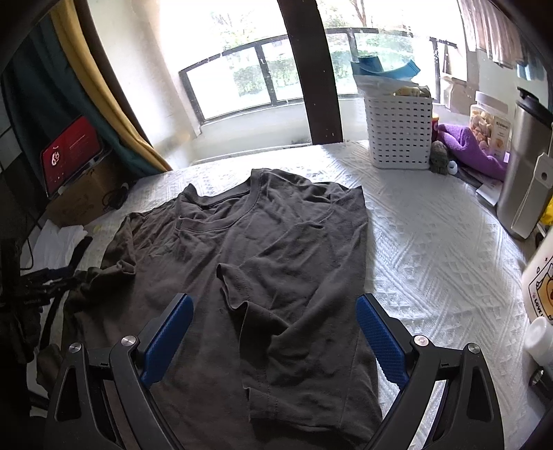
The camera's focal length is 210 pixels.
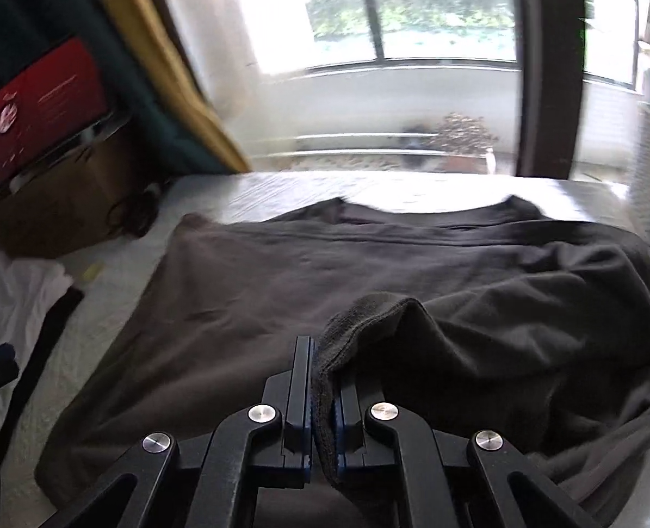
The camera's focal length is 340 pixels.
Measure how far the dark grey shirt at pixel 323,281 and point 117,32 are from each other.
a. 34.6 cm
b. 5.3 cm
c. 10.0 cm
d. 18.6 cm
a. 34.6 cm
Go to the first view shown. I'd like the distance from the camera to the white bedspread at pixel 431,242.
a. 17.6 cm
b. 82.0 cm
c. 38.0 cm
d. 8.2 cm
a. 17.6 cm
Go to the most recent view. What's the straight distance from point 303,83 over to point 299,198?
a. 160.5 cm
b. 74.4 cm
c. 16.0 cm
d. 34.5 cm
a. 160.5 cm
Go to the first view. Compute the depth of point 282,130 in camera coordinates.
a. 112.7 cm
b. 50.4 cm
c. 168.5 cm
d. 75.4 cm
c. 168.5 cm
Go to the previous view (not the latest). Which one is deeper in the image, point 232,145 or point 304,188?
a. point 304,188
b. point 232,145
b. point 232,145
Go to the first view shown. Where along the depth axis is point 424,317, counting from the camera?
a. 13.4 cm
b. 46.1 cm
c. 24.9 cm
a. 13.4 cm
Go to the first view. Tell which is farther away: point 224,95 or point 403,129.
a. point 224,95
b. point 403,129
a. point 224,95
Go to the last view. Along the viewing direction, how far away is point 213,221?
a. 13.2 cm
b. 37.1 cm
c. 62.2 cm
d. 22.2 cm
b. 37.1 cm
